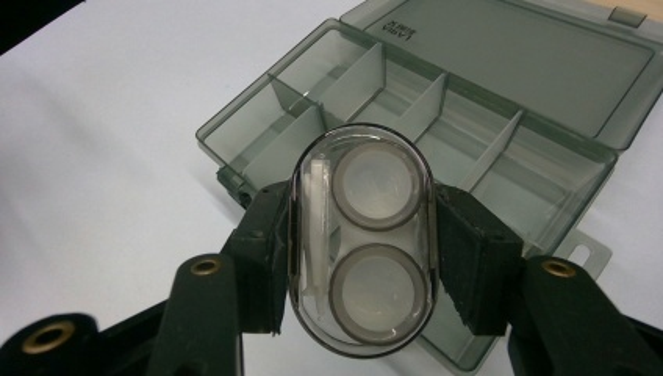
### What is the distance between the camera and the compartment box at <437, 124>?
About 23.4 centimetres

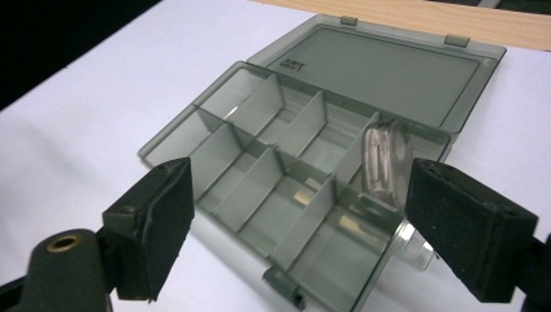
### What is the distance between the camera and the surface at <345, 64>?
About 29.0 centimetres

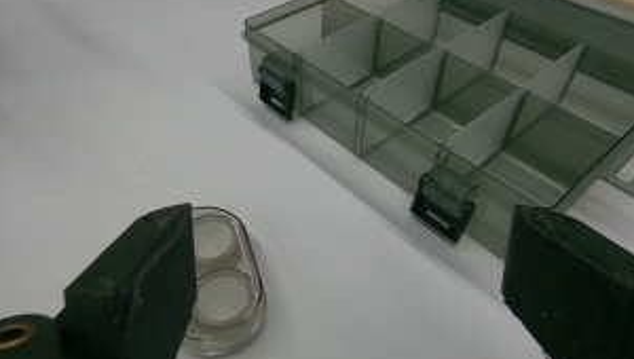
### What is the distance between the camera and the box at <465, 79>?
About 25.4 centimetres

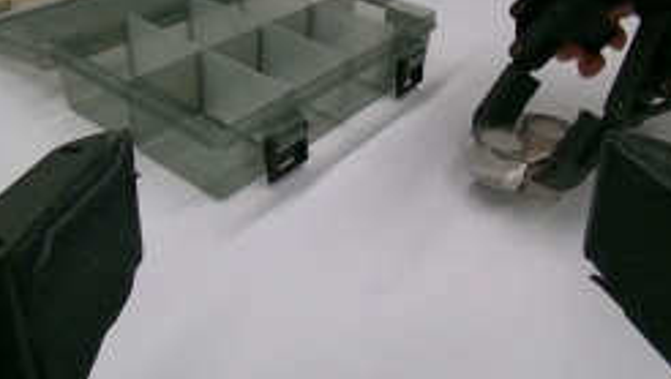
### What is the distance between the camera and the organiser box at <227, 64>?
About 30.1 centimetres

